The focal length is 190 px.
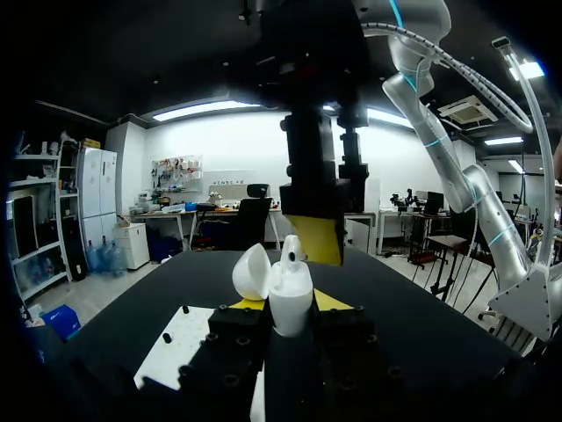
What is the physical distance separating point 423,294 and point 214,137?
11.434ft

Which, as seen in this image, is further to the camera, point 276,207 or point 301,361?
point 276,207

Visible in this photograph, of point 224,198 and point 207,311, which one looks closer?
point 207,311

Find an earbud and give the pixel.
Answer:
(290, 253)

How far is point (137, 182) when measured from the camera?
8.622 feet

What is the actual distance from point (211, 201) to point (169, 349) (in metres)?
3.013

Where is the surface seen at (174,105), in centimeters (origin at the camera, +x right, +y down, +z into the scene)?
(-212.1, -204.7, 229.4)

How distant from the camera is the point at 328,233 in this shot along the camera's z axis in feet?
0.267

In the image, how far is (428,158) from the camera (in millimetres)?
3238

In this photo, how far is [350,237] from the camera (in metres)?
3.264

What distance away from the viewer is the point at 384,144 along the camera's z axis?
10.246 ft

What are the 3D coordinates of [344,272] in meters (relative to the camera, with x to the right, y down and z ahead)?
(0.136, 0.136, 0.473)

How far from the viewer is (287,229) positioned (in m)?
3.161

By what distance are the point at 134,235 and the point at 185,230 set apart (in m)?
0.959

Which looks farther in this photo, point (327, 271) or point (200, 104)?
point (200, 104)

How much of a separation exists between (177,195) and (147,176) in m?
0.944

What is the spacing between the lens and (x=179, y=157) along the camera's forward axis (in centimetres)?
279.8

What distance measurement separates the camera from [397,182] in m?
3.194
